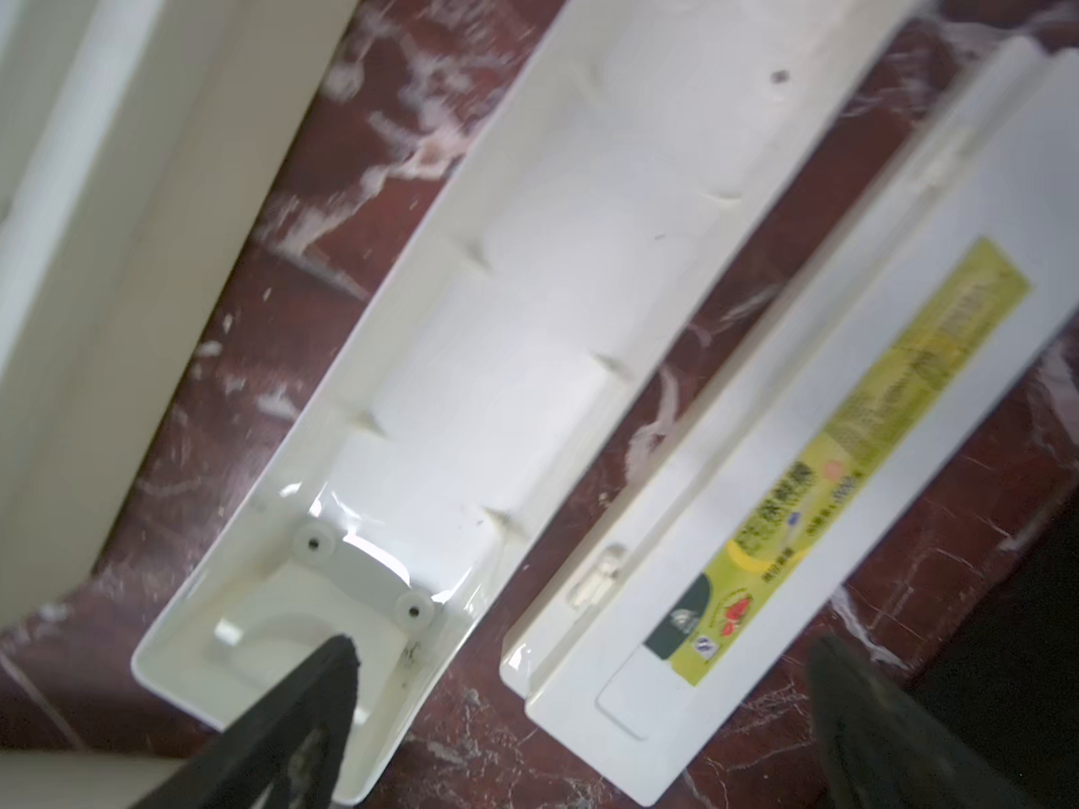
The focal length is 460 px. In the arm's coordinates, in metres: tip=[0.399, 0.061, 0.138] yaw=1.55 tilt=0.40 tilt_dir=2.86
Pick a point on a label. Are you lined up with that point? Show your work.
Label: at (983, 290)
Going straight down, the gripper lands at: (555, 488)
Error right in the image ≈ 0.175 m
Error up in the image ≈ 0.085 m
Image right, in the arm's axes = (cos(yaw), sin(yaw)) = (cos(1.55), sin(1.55)) = (0.021, 1.000)
Image up, in the arm's axes = (-sin(yaw), cos(yaw)) = (-1.000, 0.021)
Move = error right * image right + error up * image up = 0.175 * (0.021, 1.000) + 0.085 * (-1.000, 0.021) = (-0.081, 0.177) m
Target = tip + move = (0.399, 0.061) + (-0.081, 0.177) = (0.318, 0.238) m
Distance to move = sqrt((-0.081)^2 + 0.177^2) = 0.195 m
Lined up (within 0.02 m)? 0.195 >= 0.02, so no
